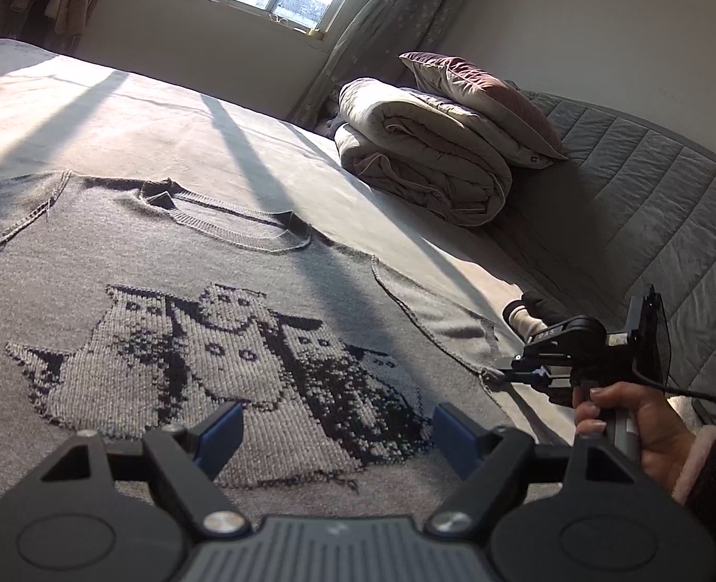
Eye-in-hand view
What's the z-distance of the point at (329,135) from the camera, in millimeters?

1685 mm.

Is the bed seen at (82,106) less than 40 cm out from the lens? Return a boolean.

False

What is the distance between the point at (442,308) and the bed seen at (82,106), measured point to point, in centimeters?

69.6 cm.

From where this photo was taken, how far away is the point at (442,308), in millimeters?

471 mm.

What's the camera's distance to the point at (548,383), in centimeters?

35.0 cm.

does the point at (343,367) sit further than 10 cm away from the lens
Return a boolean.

True

